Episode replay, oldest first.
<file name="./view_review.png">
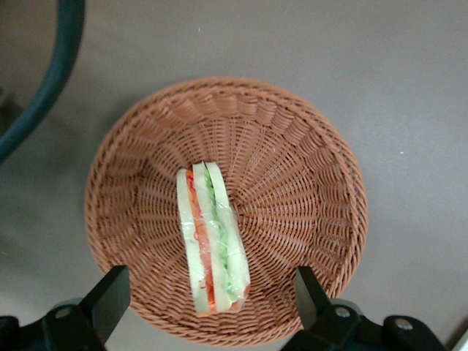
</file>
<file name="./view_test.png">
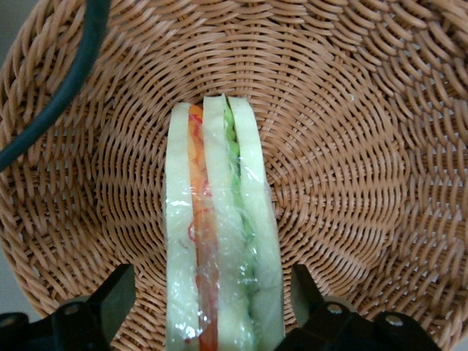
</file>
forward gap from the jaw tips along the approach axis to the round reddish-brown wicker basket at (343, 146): 3 centimeters.
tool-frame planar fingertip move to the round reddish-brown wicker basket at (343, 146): 8 centimeters to the right and 7 centimeters up.
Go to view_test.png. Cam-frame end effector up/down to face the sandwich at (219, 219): Up.
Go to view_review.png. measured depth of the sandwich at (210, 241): 26 centimeters.
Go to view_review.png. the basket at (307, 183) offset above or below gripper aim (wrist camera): 2 centimeters up.
